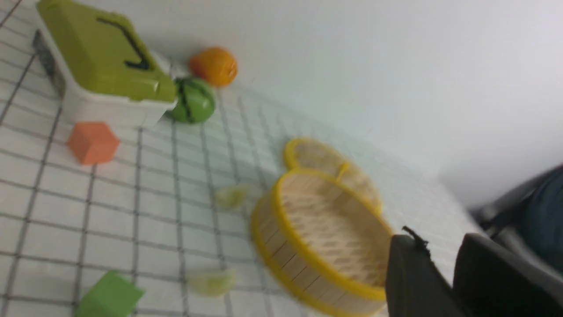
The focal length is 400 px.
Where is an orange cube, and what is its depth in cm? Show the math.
Pixel: (93, 143)
Endpoints: (78, 123), (107, 161)
Span in the image = sqrt((107 - 78)^2 + (161 - 123)^2) = 48 px
Physical span ≈ 5.2 cm
Distance = focal length * physical span / span in the image = 400 * 5.2 / 48 = 43.3 cm
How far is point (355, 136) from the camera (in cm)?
98.7
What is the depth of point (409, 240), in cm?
11.0
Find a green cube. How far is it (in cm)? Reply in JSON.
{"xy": [110, 300], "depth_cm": 31.7}
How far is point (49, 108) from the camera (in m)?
0.480
